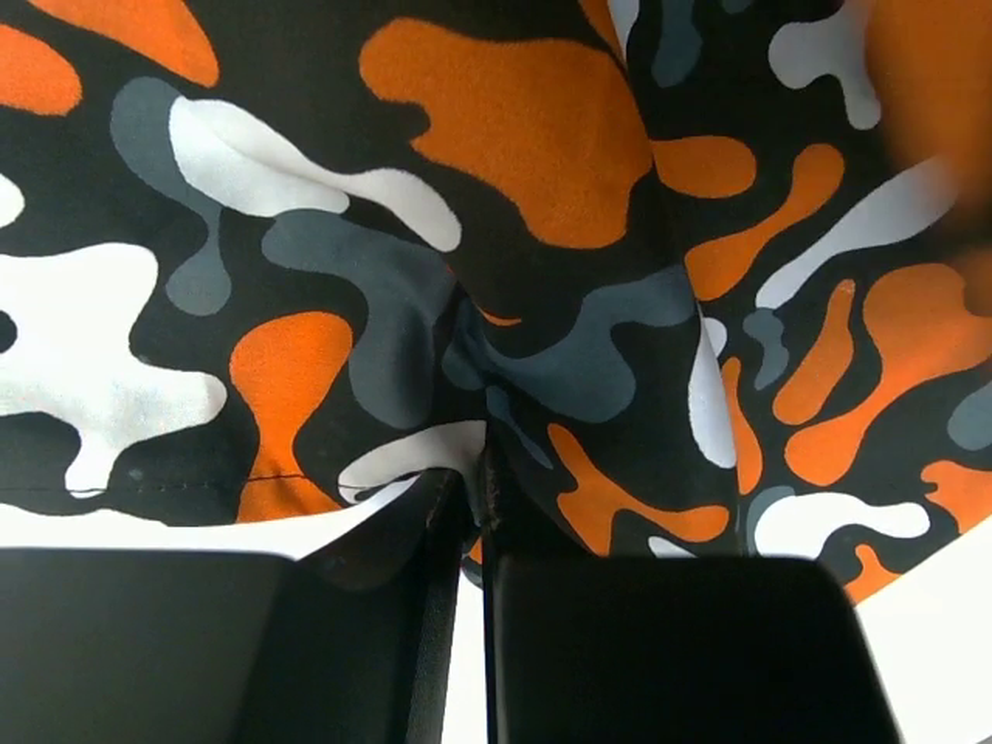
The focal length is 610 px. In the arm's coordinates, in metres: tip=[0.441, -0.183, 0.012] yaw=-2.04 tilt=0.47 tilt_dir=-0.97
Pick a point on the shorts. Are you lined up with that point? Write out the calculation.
Shorts: pixel (512, 310)
Going straight down, the gripper lands at: (468, 438)
Error right in the picture ~ 0.008 m
Error up in the picture ~ 0.037 m
Picture right, in the arm's axes = (cos(yaw), sin(yaw)) = (cos(-2.04), sin(-2.04)) = (-0.452, -0.892)
Picture up, in the arm's axes = (-sin(yaw), cos(yaw)) = (0.892, -0.452)
Move = error right * picture right + error up * picture up = 0.008 * (-0.452, -0.892) + 0.037 * (0.892, -0.452) = (0.029, -0.024) m
Goal = tip + move = (0.441, -0.183) + (0.029, -0.024) = (0.470, -0.207) m
Length of the move = sqrt(0.029**2 + (-0.024)**2) = 0.038 m
Lined up (within 0.02 m)? 0.038 >= 0.02, so no
